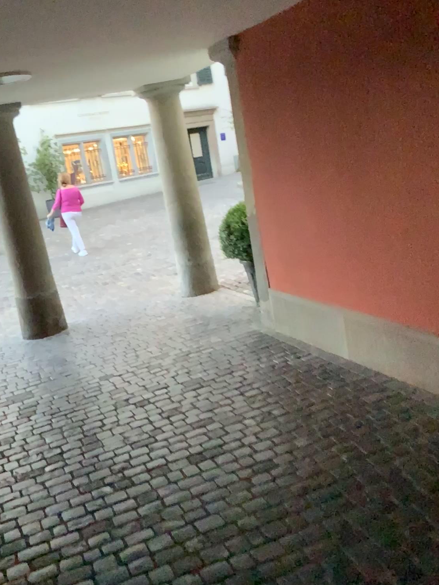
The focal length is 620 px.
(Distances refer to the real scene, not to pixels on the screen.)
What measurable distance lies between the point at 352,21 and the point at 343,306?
1645mm

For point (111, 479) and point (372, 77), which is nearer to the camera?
point (111, 479)

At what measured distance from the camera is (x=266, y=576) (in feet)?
6.83

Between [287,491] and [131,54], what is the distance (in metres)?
2.90

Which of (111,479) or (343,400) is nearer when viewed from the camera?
(111,479)

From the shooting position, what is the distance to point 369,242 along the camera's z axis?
3533 mm

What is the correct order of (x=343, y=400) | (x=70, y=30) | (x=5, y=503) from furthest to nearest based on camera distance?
(x=343, y=400) → (x=70, y=30) → (x=5, y=503)

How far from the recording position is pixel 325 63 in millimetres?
3477

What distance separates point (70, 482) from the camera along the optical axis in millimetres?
2942

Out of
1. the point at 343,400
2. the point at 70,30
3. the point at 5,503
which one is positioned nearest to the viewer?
the point at 5,503

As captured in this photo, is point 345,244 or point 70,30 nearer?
point 70,30

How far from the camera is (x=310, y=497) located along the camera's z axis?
8.24 ft

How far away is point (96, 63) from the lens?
4.15m

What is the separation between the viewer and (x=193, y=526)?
7.96 feet

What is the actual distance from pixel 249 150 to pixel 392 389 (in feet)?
6.79

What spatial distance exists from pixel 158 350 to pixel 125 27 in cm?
247

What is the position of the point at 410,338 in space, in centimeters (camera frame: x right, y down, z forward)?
(102, 25, 338)

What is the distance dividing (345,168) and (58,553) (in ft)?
8.10

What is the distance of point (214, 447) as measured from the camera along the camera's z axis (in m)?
3.08

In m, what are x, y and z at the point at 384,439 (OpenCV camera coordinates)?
(0.76, 0.68, 2.90)

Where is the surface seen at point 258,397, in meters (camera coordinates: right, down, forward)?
(0.22, 0.61, 3.62)

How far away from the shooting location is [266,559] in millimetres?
2171

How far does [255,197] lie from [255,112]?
0.63 meters
